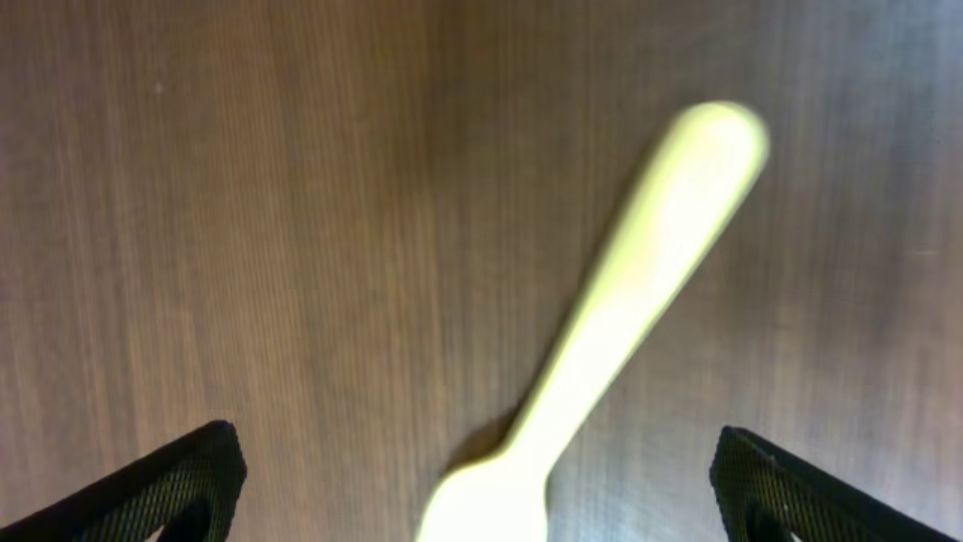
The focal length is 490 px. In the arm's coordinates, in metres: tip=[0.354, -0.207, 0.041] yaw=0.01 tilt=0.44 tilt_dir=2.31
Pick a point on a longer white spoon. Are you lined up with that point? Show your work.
Longer white spoon: pixel (486, 505)
Where the gripper would land: (530, 370)
Offset right in the picture: about -0.012 m
Offset up in the picture: about -0.045 m
Picture right, in the arm's axes = (cos(yaw), sin(yaw)) = (cos(0.01), sin(0.01)) = (1.000, 0.010)
Picture up, in the arm's axes = (-sin(yaw), cos(yaw)) = (-0.010, 1.000)
Move = offset right * picture right + offset up * picture up = -0.012 * (1.000, 0.010) + (-0.045) * (-0.010, 1.000) = (-0.012, -0.045) m
New position = tip + move = (0.354, -0.207) + (-0.012, -0.045) = (0.342, -0.252) m
Distance to move = sqrt((-0.012)^2 + (-0.045)^2) = 0.047 m
Lined up (within 0.02 m)? 0.047 >= 0.02, so no
